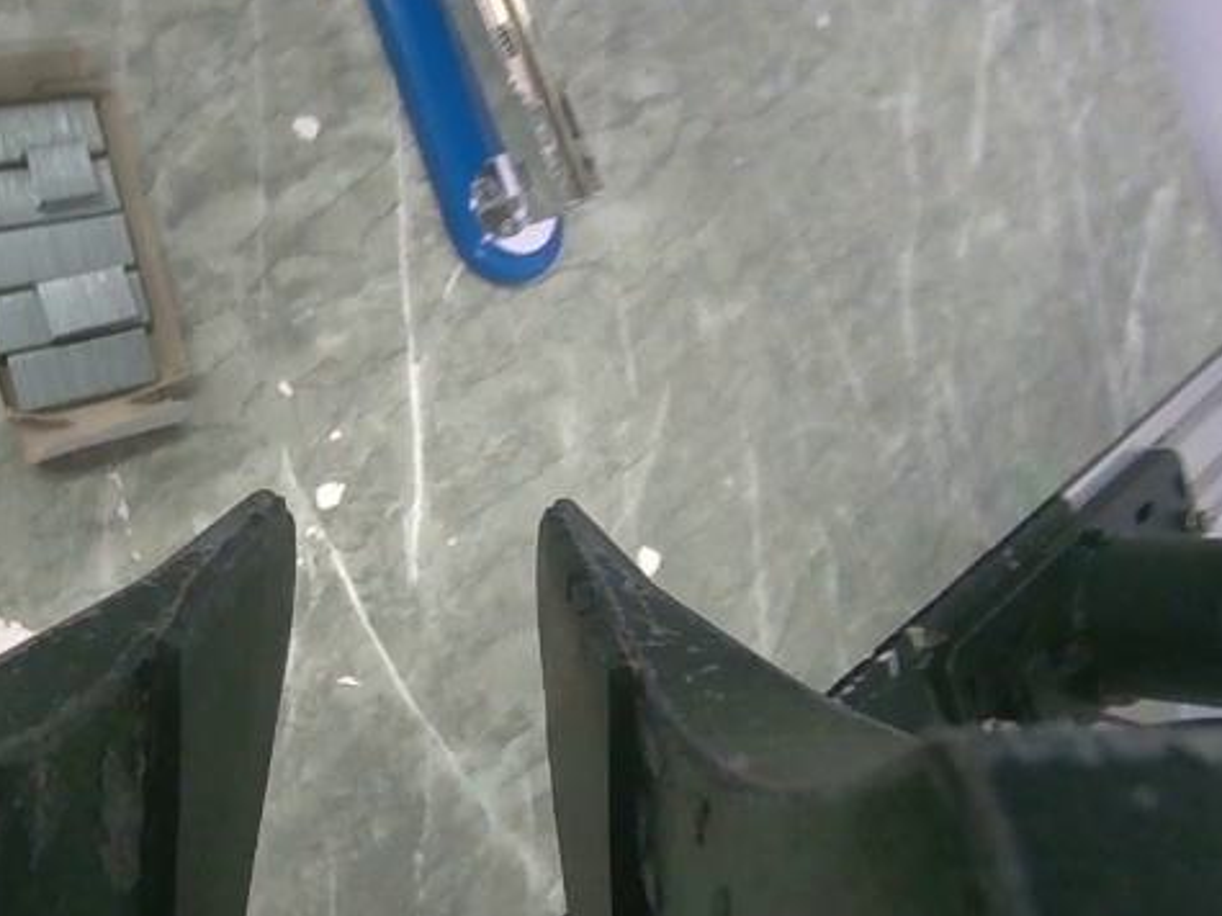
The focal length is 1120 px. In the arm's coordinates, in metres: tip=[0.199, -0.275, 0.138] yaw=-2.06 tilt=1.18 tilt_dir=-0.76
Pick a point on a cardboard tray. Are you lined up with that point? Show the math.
Cardboard tray: pixel (9, 73)
Where the gripper would land if lowered vertically: (127, 559)
Error right in the image ≈ -0.039 m
Error up in the image ≈ 0.101 m
Image right, in the arm's axes = (cos(yaw), sin(yaw)) = (cos(-2.06), sin(-2.06)) = (-0.470, -0.883)
Image up, in the arm's axes = (-sin(yaw), cos(yaw)) = (0.883, -0.470)
Move = error right × image right + error up × image up = -0.039 × (-0.470, -0.883) + 0.101 × (0.883, -0.470) = (0.108, -0.013) m
Goal = tip + move = (0.199, -0.275) + (0.108, -0.013) = (0.307, -0.288) m
Length of the move = √(0.108² + (-0.013)²) = 0.109 m
Lined up (within 0.02 m)? 0.109 ≥ 0.02, so no
